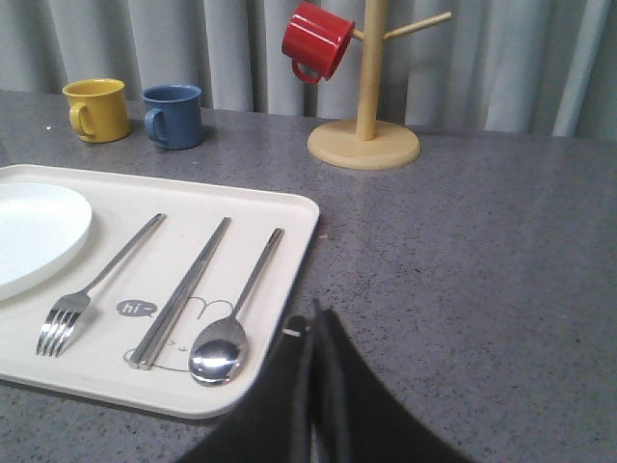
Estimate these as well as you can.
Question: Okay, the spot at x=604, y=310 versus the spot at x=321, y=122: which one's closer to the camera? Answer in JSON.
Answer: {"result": "spot at x=604, y=310"}

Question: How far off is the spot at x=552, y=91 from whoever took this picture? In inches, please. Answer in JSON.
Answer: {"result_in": 25.7}

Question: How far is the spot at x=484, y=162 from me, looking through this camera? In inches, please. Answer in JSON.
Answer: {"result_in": 23.4}

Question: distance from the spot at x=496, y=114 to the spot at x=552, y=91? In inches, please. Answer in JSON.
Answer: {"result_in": 3.0}

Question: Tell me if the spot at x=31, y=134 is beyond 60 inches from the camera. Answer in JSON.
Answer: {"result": false}

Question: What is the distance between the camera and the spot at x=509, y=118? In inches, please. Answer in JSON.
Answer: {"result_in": 26.3}

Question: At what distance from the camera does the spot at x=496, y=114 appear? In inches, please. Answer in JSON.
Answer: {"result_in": 26.5}

